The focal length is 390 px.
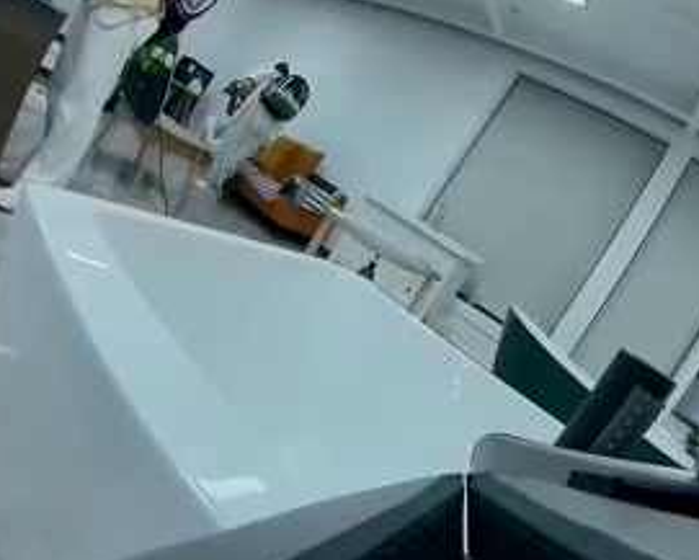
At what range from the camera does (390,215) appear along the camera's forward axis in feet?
10.062

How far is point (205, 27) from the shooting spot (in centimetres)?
497.1

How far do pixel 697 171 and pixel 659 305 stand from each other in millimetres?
1197

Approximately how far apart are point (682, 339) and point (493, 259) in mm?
1716

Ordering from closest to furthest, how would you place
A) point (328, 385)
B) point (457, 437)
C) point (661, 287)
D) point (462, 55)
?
point (457, 437) → point (328, 385) → point (661, 287) → point (462, 55)

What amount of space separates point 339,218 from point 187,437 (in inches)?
34.87

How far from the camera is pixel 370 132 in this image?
12.863 feet

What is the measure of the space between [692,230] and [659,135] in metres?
0.876

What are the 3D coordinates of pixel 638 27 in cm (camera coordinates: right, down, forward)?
(196.0, -190.4, 201.7)

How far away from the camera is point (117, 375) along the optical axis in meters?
0.261

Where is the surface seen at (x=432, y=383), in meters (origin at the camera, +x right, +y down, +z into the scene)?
(0.178, 0.233, 0.842)

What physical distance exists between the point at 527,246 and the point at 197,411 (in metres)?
3.220

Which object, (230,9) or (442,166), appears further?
(230,9)

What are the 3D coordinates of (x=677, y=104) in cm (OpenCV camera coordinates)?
(249.0, -145.8, 221.6)

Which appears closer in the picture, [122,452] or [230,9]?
[122,452]

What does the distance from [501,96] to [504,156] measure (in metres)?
0.599

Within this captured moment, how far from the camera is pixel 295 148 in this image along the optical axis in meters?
3.984

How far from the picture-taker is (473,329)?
3128 millimetres

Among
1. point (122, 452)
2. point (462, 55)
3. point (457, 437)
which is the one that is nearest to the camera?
point (122, 452)

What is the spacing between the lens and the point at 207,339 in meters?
0.698

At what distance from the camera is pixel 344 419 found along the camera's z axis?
0.909 m

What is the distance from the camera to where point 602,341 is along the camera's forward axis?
2.617 metres
